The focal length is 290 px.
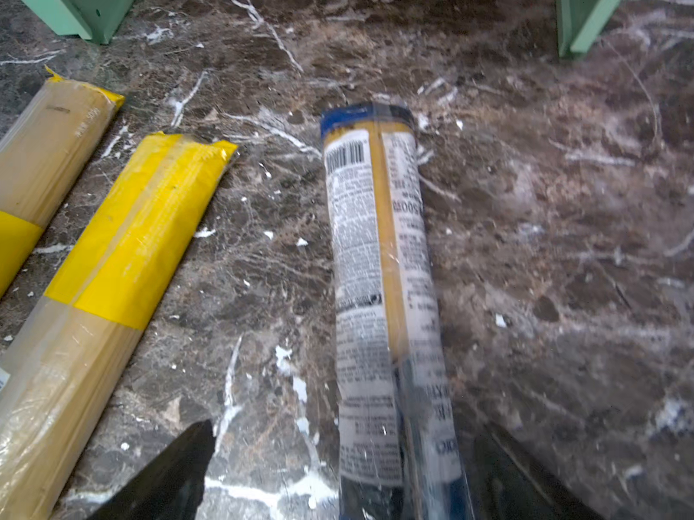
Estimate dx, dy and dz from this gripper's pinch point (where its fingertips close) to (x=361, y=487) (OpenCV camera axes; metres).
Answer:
(0.010, 0.054, 0.052)

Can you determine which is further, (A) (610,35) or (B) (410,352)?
(A) (610,35)

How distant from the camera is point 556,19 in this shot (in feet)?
0.940

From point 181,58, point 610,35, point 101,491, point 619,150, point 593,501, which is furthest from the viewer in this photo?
point 181,58

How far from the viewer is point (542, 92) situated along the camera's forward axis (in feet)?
0.845

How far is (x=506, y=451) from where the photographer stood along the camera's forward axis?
0.074 m

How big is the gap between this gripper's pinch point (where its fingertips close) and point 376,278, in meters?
0.098

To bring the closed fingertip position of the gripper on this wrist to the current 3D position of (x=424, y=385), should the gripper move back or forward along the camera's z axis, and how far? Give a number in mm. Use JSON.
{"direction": "forward", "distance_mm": 63}

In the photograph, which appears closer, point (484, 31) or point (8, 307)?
point (8, 307)

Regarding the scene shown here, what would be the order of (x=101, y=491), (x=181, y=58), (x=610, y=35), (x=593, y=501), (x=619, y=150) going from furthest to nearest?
(x=181, y=58) → (x=610, y=35) → (x=619, y=150) → (x=101, y=491) → (x=593, y=501)

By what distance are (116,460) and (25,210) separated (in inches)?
8.17

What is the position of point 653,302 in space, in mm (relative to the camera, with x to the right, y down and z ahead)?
(196, 25, 189)

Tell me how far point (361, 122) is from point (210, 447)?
21.1cm

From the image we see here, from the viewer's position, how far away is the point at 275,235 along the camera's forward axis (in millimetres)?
233

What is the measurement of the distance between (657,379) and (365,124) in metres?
0.240

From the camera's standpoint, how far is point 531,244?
0.211m

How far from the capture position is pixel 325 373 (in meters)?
0.193

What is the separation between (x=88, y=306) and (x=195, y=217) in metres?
0.090

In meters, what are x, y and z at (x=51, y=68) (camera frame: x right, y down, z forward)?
(-0.341, -0.207, 0.338)

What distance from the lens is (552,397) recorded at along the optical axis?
176 millimetres

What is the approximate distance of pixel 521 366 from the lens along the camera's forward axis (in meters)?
0.183

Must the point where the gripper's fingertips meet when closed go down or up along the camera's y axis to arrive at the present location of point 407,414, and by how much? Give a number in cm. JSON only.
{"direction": "down", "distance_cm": 2.2}

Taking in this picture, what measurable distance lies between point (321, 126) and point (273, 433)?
0.216 metres

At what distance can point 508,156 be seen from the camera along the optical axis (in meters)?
0.238

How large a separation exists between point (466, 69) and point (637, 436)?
285mm

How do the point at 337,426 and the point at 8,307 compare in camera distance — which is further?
the point at 8,307

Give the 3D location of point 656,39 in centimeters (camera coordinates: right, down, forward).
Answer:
(27.0, -18.1, 26.6)
